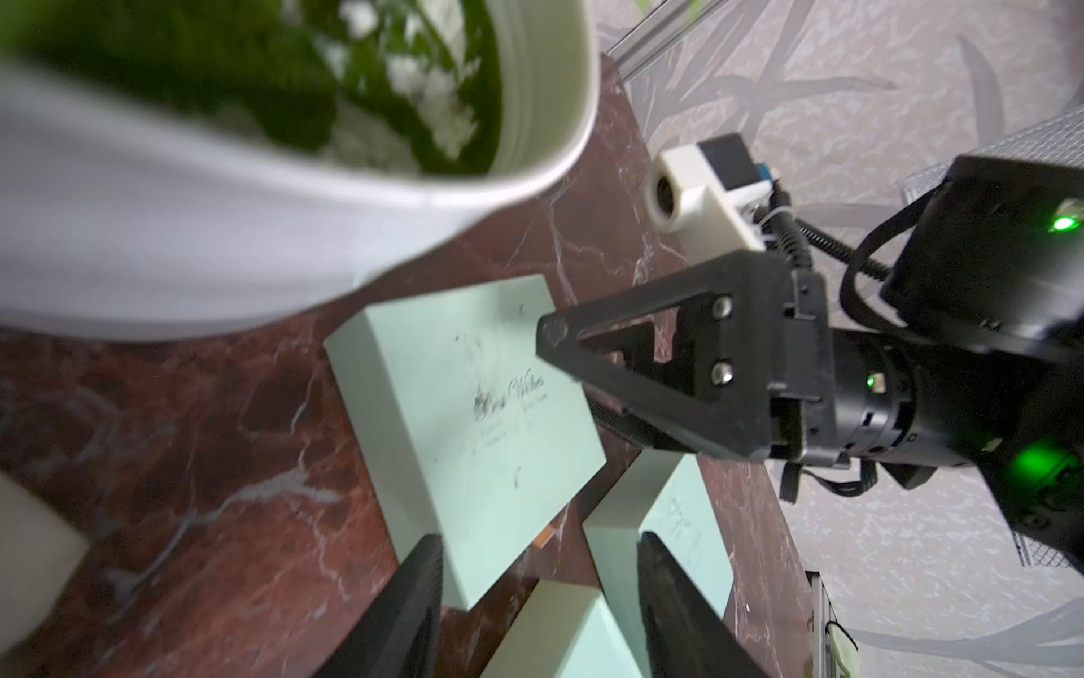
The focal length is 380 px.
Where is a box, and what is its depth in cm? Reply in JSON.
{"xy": [476, 434], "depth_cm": 13.4}
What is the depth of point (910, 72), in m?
0.368
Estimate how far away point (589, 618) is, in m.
0.151
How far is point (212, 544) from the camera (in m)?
0.103
